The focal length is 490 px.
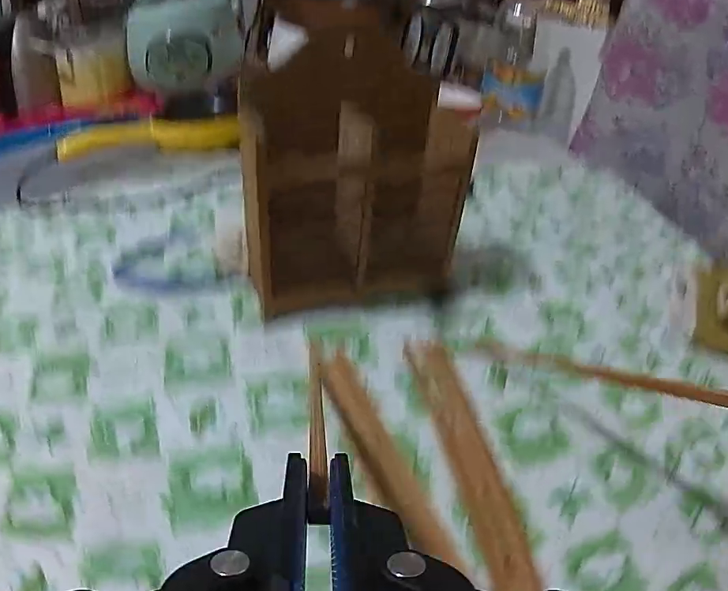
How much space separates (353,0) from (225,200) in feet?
2.133

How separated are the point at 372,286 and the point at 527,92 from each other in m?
0.612

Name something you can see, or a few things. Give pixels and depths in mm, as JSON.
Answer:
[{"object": "desk", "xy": [174, 363], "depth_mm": 288}, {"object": "wooden utensil holder", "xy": [356, 158], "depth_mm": 282}]

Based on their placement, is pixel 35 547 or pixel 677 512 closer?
pixel 35 547

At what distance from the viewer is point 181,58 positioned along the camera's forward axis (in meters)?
0.719

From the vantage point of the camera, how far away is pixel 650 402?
30.0 centimetres

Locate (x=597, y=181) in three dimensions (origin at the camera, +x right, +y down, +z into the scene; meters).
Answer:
(0.339, -0.170, 0.635)

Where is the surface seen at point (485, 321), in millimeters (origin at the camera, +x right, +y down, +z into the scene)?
(90, 18, 353)

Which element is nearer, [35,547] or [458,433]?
[35,547]

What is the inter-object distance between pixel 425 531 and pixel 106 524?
0.158 metres

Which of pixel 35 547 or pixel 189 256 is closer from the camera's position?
pixel 35 547

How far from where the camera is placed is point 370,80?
0.313 meters

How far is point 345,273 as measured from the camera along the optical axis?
1.091ft

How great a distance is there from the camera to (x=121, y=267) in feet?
1.190

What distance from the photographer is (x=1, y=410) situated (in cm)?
23.4

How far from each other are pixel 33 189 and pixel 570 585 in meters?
0.657

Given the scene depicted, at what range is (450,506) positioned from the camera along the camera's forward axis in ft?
0.753

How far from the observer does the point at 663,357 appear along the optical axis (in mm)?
343
